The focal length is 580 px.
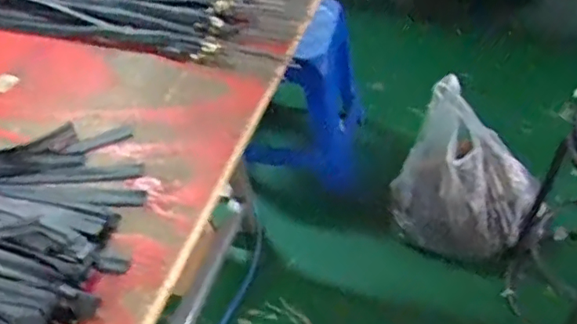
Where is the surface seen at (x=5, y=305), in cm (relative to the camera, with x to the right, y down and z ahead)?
(-30.5, 15.5, 62.7)

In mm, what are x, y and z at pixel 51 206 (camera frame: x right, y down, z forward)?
(-303, 57, 742)

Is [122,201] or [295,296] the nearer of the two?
[122,201]

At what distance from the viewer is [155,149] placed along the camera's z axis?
825 millimetres

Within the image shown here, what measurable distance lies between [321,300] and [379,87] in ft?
2.17

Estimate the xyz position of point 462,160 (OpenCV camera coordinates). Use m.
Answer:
(0.448, -0.003, 1.491)

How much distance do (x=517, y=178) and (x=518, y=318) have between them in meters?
0.37

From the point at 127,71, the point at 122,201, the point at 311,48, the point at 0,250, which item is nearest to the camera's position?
the point at 0,250

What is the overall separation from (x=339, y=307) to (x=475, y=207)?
0.44 metres

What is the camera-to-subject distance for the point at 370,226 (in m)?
1.72

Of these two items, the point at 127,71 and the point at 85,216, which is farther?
the point at 127,71

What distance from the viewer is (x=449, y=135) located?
58.77 inches

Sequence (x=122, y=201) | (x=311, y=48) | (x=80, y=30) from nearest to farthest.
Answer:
(x=122, y=201)
(x=80, y=30)
(x=311, y=48)

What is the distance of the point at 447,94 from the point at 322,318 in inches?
26.64

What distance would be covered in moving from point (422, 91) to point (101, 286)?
3.678 ft

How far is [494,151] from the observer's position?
149.3cm

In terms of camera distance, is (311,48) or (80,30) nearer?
(80,30)

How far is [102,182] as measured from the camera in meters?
0.79

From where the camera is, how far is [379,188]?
1686mm

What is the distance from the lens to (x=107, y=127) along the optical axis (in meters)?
0.90

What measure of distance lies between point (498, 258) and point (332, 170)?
533 millimetres

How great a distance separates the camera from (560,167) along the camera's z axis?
1283 millimetres

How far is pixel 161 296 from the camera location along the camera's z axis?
67.5cm
